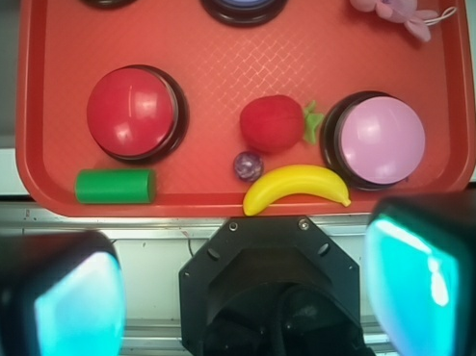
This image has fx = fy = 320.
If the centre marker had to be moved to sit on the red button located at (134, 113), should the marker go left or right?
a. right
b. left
b
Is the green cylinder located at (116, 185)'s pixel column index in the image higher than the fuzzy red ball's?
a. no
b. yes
a
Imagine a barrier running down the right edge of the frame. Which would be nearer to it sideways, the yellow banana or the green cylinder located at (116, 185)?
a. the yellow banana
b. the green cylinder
a
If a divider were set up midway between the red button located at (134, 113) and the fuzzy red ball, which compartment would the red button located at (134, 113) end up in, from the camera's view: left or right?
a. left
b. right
a
